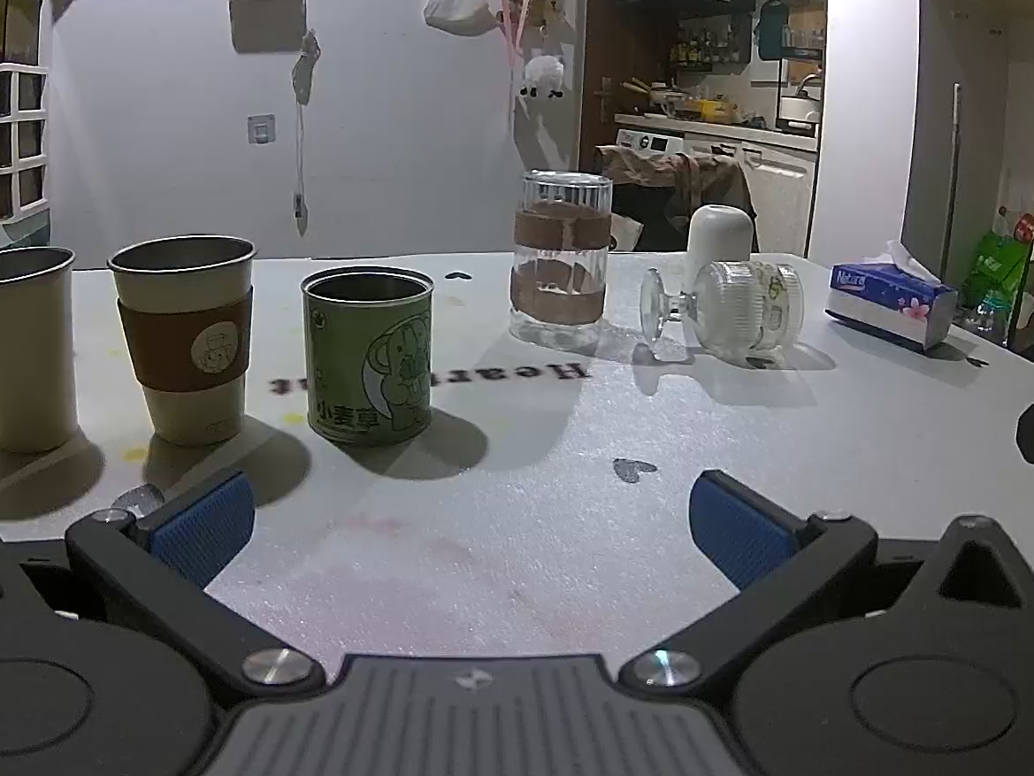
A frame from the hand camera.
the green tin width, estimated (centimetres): 6.6
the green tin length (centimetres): 10.5
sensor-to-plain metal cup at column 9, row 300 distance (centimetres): 27.4
